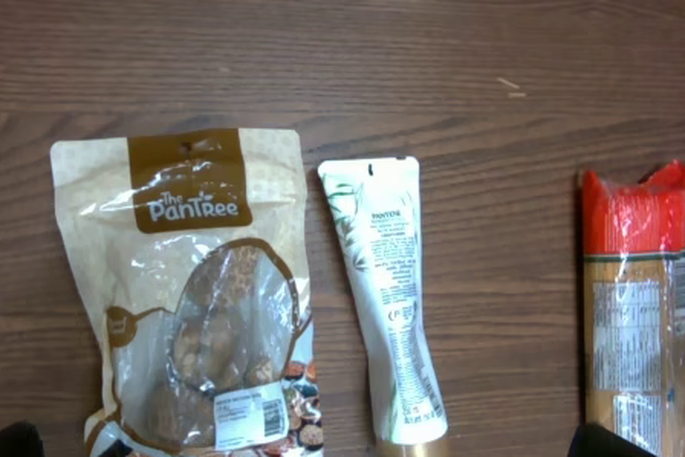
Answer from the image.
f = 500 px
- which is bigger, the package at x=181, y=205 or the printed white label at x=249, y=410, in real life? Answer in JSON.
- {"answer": "package"}
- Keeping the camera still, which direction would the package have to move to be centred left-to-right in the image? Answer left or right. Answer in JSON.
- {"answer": "right"}
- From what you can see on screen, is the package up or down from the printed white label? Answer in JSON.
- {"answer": "up"}
